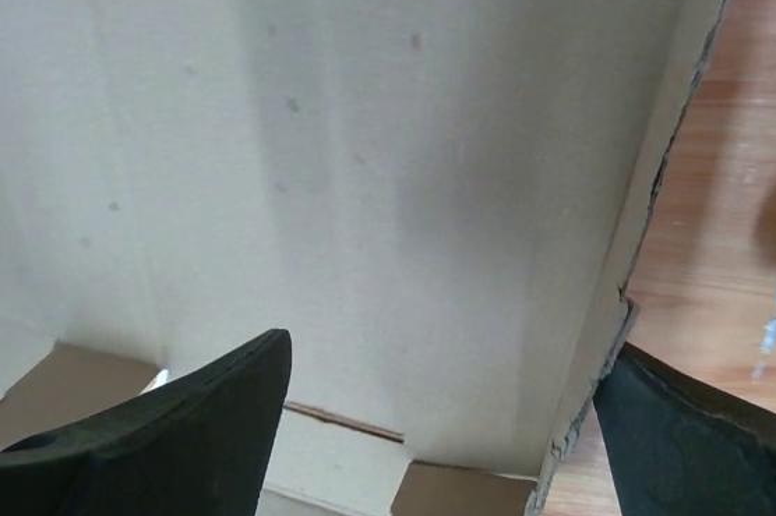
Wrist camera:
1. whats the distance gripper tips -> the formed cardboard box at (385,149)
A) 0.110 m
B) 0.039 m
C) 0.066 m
C
